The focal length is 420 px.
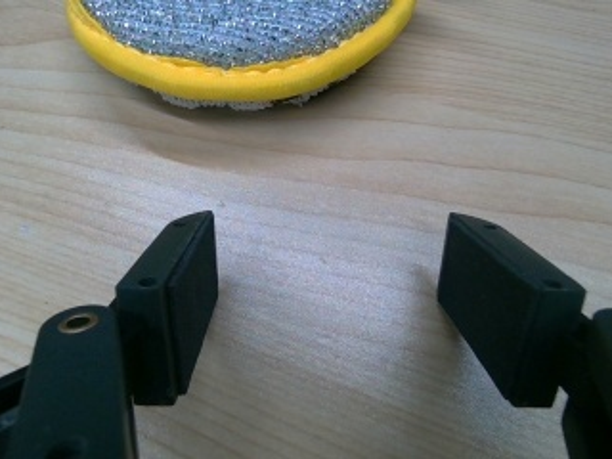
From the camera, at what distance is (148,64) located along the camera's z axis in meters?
0.12

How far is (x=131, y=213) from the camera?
11.8 centimetres

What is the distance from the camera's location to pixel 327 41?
11.8 cm

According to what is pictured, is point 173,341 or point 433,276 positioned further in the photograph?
point 433,276

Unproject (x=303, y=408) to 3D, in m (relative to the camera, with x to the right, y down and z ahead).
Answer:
(-0.001, 0.041, 0.094)

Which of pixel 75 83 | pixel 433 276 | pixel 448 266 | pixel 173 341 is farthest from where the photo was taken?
pixel 75 83

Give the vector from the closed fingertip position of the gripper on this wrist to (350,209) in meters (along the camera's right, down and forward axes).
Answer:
(0.007, -0.012, 0.008)

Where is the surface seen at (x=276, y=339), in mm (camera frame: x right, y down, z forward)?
(-7, 27, 102)

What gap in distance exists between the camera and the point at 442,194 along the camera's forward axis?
0.12 meters

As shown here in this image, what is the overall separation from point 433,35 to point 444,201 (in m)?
0.08

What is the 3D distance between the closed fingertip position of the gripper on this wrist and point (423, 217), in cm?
3.0

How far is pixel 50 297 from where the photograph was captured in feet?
0.34

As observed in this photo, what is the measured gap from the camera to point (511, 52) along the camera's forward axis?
0.16 m

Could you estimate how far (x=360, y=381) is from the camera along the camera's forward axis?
3.83 inches

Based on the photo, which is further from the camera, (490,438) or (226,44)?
(226,44)

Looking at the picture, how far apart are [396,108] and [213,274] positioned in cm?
8.7

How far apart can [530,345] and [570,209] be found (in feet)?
0.24

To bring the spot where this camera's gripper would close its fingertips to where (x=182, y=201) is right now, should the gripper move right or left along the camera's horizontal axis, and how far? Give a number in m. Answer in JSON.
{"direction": "left", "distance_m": 0.042}

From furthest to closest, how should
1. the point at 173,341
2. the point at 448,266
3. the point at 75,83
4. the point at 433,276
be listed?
the point at 75,83 > the point at 433,276 > the point at 448,266 > the point at 173,341

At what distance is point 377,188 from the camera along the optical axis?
0.12 metres

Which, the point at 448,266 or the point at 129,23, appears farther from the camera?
the point at 129,23

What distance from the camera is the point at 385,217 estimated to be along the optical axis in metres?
0.12

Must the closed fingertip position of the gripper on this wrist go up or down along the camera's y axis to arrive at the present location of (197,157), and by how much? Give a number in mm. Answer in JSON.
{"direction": "up", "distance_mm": 29}

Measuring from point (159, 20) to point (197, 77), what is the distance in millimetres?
20

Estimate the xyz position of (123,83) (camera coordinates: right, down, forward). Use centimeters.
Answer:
(-6.4, -5.1, 14.3)

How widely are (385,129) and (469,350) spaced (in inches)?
2.83
